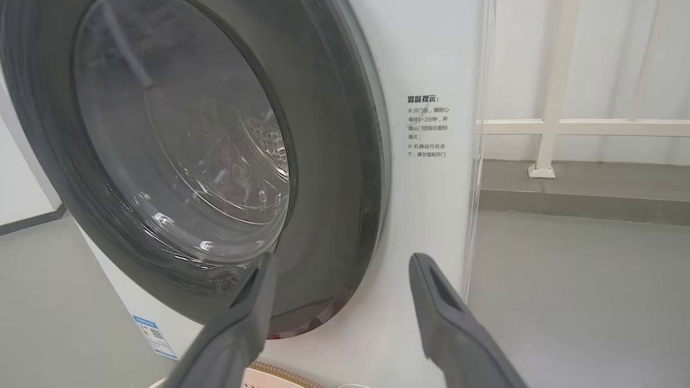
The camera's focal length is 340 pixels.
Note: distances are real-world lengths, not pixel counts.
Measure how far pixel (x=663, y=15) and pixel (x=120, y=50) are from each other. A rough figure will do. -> 131 centimeters
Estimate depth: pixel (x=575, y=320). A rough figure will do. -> 70 centimeters
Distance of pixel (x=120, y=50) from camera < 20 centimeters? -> no
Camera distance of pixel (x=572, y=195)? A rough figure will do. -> 106 centimeters
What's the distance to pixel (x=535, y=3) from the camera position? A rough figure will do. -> 109 centimeters
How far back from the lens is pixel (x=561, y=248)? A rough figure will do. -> 94 centimeters
